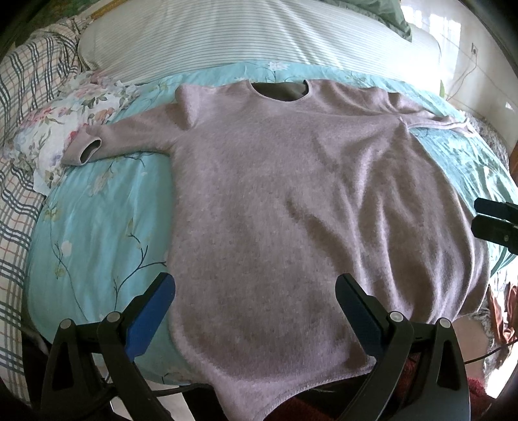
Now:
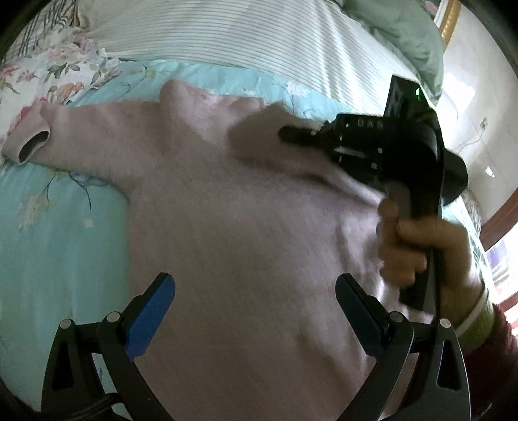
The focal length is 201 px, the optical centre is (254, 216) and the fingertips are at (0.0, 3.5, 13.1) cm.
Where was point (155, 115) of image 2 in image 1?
[177, 110]
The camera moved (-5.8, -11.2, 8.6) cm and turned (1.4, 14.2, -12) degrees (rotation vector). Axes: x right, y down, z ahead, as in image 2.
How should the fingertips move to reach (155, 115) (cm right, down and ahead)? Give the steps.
Match in image 1: (177, 110)
Lens distortion: too large to triangulate
Estimated depth ~ 22.6 cm
Right of the camera ~ -13.7 cm
Down from the camera ~ -14.0 cm
Offset = (right, down, depth) - fingertips = (-13.7, -14.0, 22.6) - (0.0, 3.5, 13.1) = (-13.7, -17.5, 9.5) cm
Is that point where the fingertips would close? no
